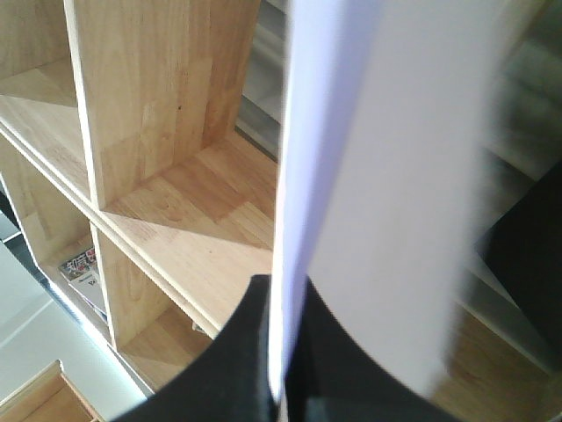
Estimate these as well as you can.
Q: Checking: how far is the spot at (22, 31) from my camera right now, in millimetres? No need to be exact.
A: 756 mm
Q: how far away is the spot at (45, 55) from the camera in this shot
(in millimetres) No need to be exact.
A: 820 mm
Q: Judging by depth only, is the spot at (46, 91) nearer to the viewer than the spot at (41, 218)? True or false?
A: True
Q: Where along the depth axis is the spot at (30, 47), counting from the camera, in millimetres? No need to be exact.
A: 787 mm
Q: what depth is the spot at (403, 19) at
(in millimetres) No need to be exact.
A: 191 mm
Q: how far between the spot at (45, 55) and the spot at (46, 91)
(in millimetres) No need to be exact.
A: 81 mm
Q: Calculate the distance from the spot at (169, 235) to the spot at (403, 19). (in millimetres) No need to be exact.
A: 534 mm
